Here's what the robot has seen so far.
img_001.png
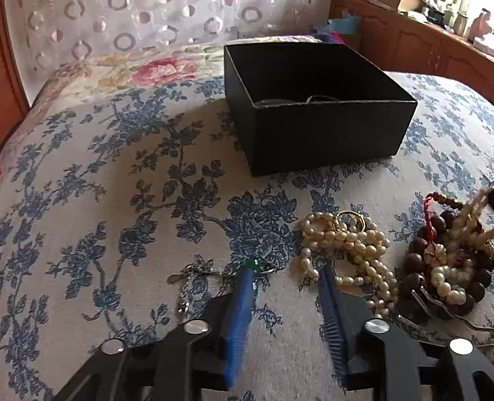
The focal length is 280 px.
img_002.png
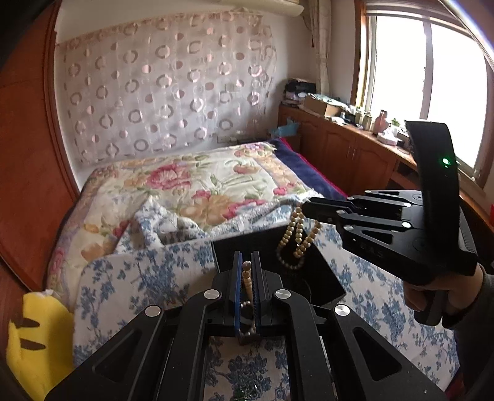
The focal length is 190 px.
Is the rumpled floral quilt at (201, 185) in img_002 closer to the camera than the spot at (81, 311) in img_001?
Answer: no
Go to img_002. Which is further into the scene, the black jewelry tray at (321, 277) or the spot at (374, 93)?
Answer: the spot at (374, 93)
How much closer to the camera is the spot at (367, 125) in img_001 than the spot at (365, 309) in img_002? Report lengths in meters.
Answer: 0.029 m
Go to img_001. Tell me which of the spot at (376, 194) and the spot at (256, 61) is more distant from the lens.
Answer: the spot at (256, 61)
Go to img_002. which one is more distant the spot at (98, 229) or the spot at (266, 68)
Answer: the spot at (266, 68)
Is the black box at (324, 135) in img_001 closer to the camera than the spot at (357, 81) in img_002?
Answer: yes
